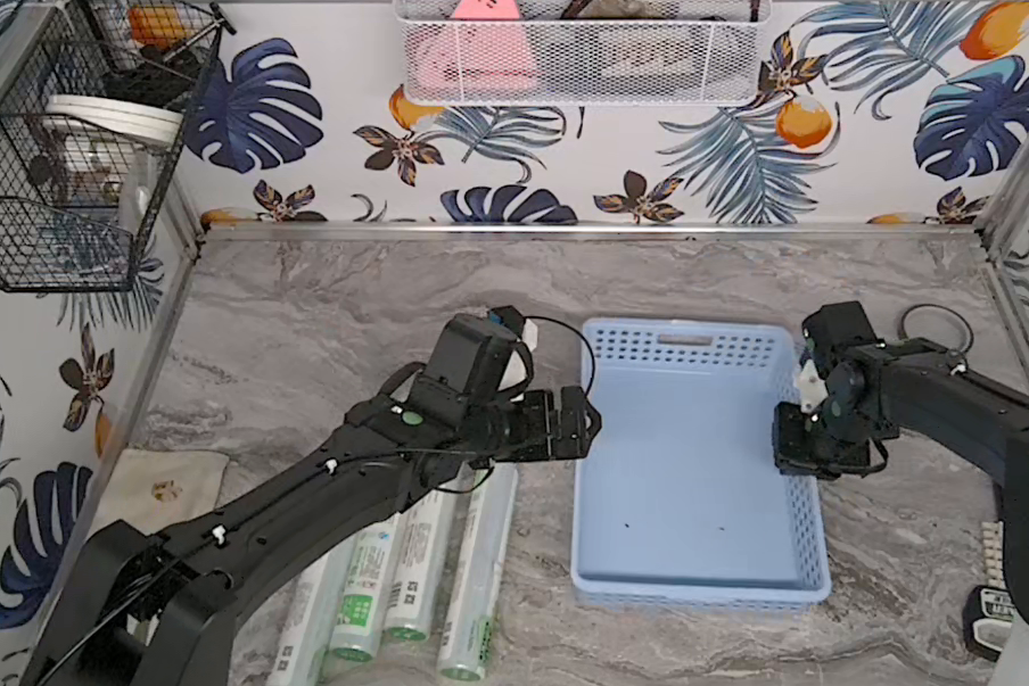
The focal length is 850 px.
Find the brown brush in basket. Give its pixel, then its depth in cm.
(595, 0), 92.3 cm
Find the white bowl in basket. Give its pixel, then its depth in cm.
(140, 118), 81.4 cm
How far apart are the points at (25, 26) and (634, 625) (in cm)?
88.0
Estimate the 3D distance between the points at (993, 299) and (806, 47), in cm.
46.0
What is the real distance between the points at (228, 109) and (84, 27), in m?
0.200
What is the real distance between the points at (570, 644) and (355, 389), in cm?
41.5
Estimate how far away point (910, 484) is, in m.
0.979
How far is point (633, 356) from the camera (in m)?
1.058
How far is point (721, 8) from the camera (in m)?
0.948
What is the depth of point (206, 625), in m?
0.433
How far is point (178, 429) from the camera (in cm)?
103.3
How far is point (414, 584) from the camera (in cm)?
86.1
